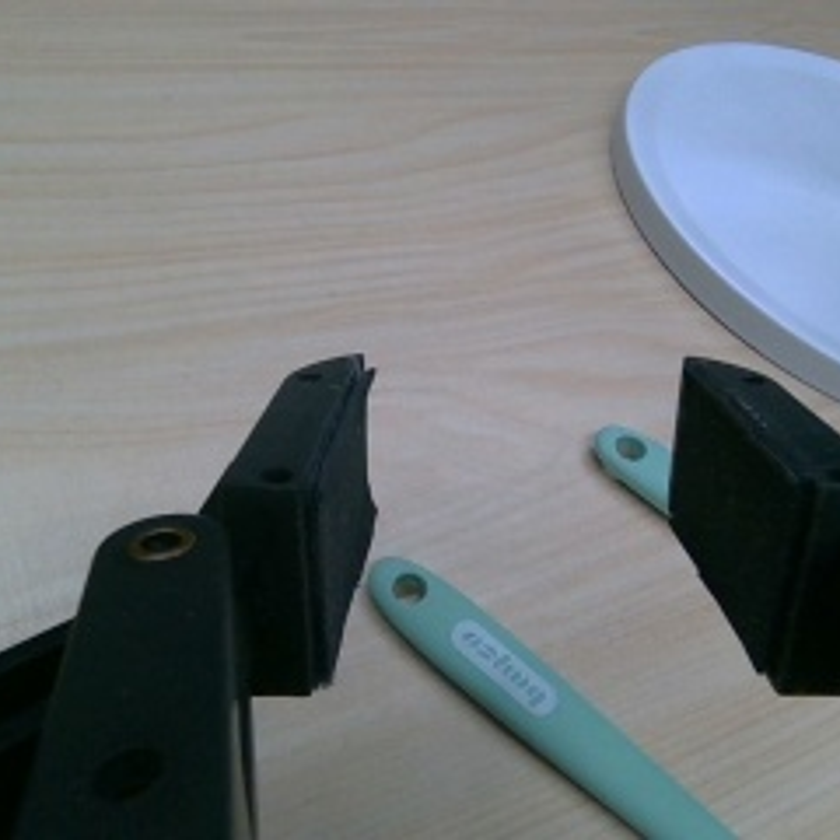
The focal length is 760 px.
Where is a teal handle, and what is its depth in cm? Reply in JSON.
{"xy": [474, 652], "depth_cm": 15.3}
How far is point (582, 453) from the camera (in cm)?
19.7
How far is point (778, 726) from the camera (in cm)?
16.6
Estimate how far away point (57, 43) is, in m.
0.246
